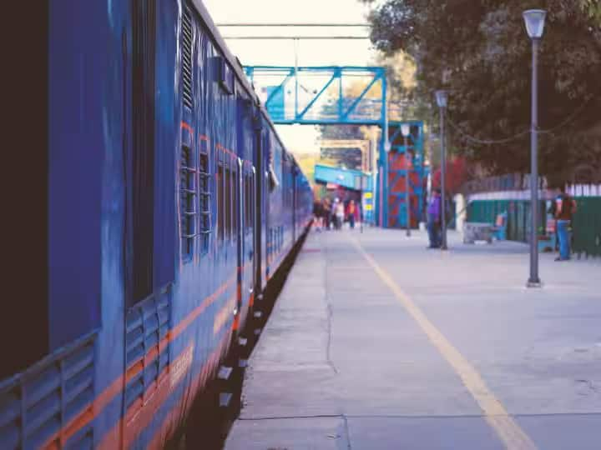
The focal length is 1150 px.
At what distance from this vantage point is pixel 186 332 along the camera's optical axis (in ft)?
20.6

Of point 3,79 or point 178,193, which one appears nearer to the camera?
point 3,79

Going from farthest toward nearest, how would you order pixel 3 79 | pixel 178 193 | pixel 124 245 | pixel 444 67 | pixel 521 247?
pixel 521 247, pixel 444 67, pixel 178 193, pixel 124 245, pixel 3 79

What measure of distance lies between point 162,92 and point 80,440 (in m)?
2.04

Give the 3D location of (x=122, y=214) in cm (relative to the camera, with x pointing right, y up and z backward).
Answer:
(-65, 4, -417)

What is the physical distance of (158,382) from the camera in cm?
522

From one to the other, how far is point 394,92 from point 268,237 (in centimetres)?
5415

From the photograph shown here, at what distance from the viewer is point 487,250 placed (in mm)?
33500

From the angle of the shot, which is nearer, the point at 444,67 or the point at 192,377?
the point at 192,377

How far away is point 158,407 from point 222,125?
12.2 feet

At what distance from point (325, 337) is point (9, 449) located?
9.35 meters

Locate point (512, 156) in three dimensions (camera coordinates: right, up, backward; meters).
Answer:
(5.62, 1.83, -30.58)

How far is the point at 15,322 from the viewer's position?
3.23 metres

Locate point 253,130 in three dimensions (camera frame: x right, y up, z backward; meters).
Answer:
(-0.54, 1.08, -13.12)

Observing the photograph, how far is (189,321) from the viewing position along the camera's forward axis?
6387 mm

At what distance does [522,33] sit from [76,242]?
943 inches

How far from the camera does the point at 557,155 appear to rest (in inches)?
1152

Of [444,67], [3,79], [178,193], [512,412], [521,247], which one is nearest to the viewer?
[3,79]

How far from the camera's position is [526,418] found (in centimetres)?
747

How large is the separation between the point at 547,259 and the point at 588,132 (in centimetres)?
335

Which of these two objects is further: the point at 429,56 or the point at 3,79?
the point at 429,56

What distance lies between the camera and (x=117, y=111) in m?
4.05

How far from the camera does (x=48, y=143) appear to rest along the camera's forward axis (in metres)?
3.33
